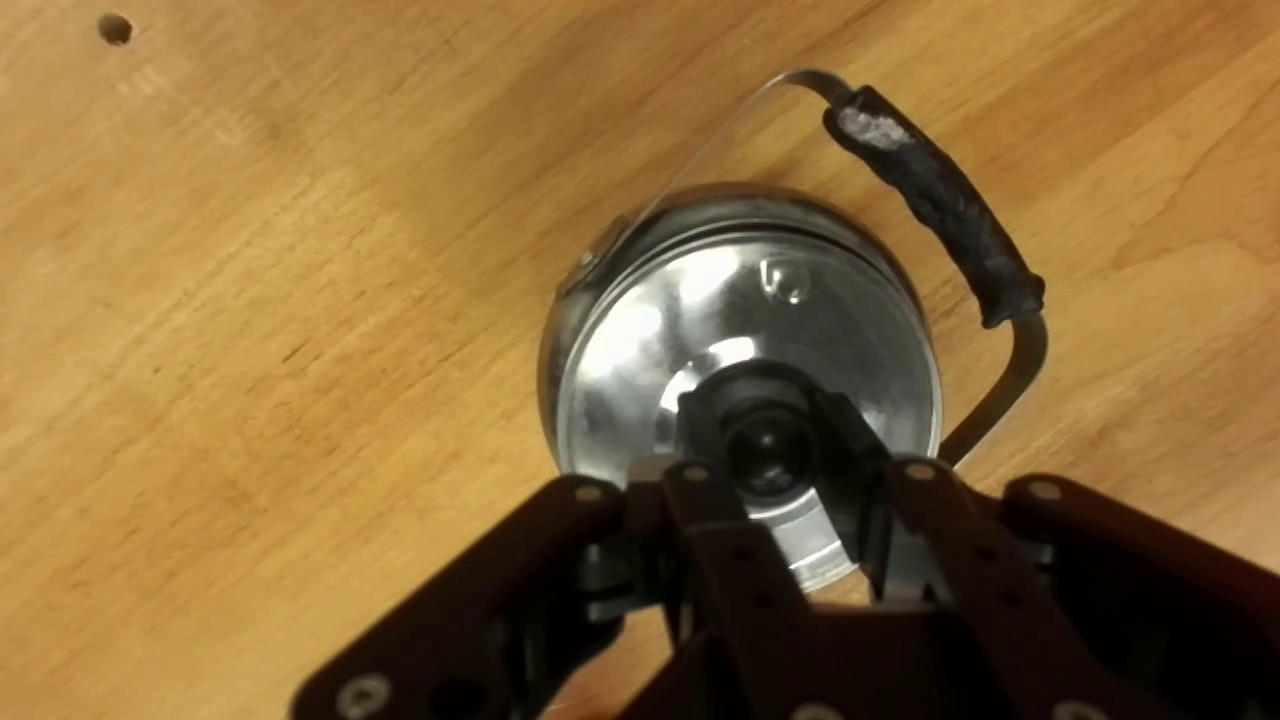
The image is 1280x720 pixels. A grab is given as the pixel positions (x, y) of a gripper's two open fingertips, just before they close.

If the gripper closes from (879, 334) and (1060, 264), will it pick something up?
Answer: Yes

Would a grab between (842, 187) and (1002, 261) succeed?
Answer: No

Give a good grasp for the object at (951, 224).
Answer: [[872, 268], [1005, 209]]

